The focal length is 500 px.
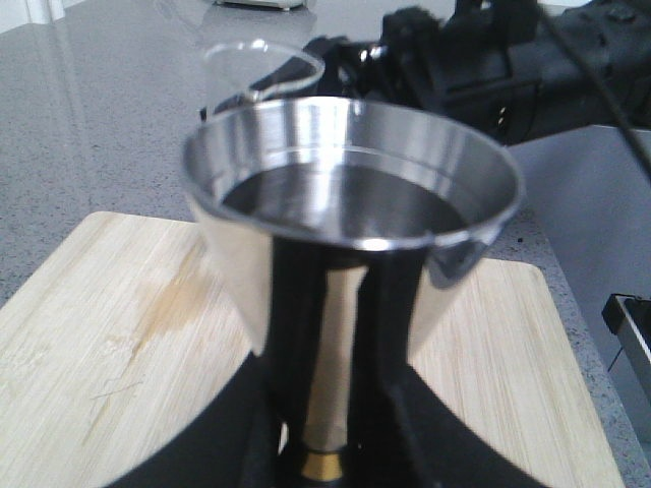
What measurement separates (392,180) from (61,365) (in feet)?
0.604

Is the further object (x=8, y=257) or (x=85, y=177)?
(x=85, y=177)

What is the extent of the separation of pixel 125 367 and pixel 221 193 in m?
0.161

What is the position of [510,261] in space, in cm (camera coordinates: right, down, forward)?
(11.0, 2.3, 30.1)

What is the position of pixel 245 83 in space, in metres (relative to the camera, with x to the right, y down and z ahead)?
(-0.035, -0.060, 0.216)

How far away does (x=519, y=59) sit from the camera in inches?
8.35

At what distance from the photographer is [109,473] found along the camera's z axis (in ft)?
0.595

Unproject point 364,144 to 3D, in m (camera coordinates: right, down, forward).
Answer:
(0.008, -0.016, 0.104)

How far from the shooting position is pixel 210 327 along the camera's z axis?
0.241 metres

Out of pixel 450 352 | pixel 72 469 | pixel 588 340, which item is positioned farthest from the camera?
pixel 588 340

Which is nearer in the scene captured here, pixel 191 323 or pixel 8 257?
pixel 191 323

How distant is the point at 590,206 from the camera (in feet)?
2.612

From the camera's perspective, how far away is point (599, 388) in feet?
0.825

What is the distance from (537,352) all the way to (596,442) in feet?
0.156

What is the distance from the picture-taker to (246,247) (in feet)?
0.200

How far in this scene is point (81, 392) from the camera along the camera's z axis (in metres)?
0.207

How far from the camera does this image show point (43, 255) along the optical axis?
0.996 ft

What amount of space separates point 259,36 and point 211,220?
744mm

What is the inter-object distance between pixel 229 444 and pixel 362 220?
2.10 inches

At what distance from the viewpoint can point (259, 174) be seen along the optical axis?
3.87 inches

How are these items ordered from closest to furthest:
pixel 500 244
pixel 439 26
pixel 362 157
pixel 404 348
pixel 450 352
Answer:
pixel 404 348 → pixel 362 157 → pixel 439 26 → pixel 450 352 → pixel 500 244

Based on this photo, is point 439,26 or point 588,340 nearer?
point 439,26

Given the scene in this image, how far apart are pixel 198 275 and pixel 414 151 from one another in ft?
0.642
